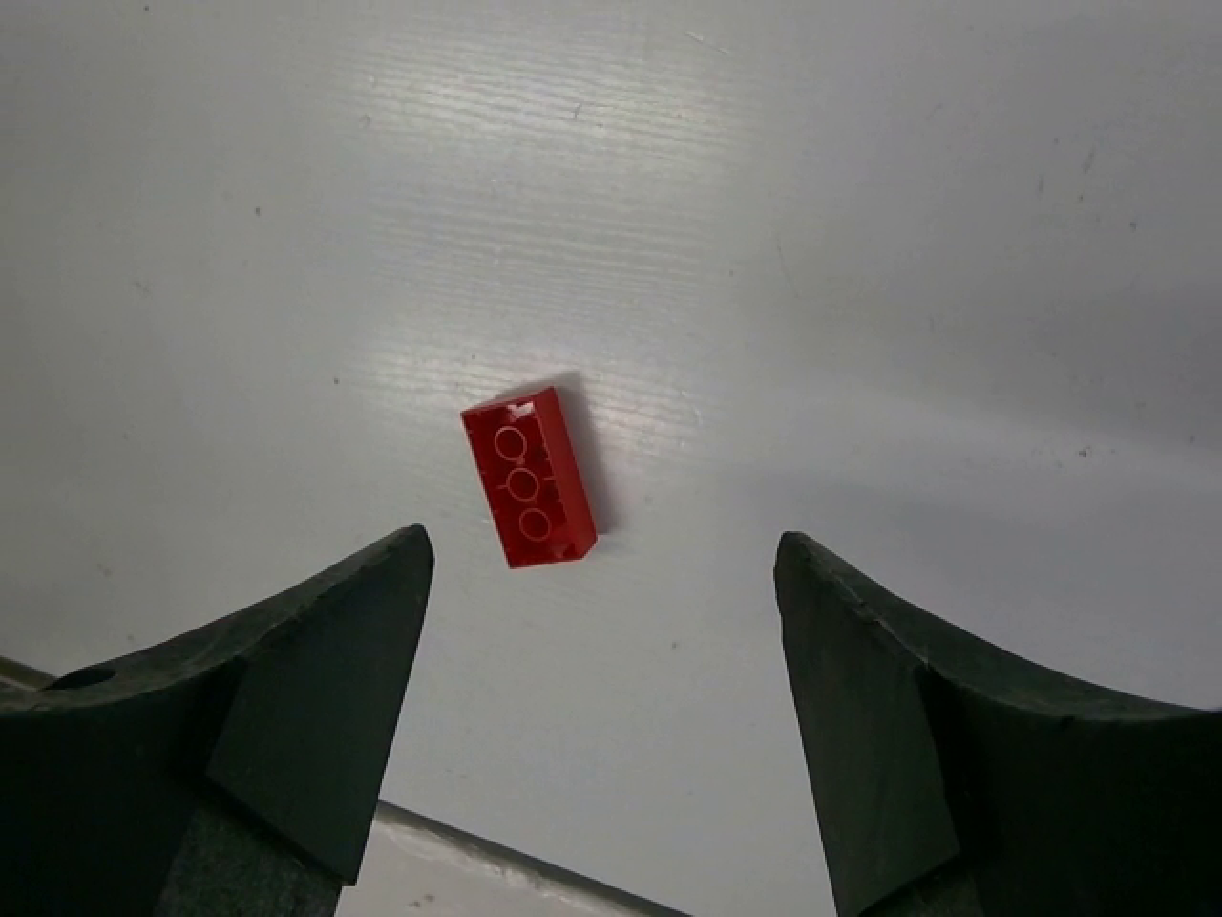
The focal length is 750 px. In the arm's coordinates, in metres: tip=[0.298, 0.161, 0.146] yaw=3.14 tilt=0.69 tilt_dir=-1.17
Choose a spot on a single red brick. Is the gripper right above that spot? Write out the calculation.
Single red brick: at (529, 478)
Going straight down, the gripper lands at: (729, 418)
Gap right in the picture ≈ -0.071 m
Gap up in the picture ≈ -0.023 m
Picture right, in the arm's axes = (cos(yaw), sin(yaw)) = (cos(3.14), sin(3.14)) = (-1.000, 0.002)
Picture up, in the arm's axes = (-sin(yaw), cos(yaw)) = (-0.002, -1.000)
Move = gap right · picture right + gap up · picture up = -0.071 · (-1.000, 0.002) + (-0.023) · (-0.002, -1.000) = (0.071, 0.023) m
Target = tip + move = (0.298, 0.161) + (0.071, 0.023) = (0.369, 0.184) m
Length of the move = √(0.071² + 0.023²) = 0.075 m
Lined up (within 0.02 m)? 0.075 ≥ 0.02, so no
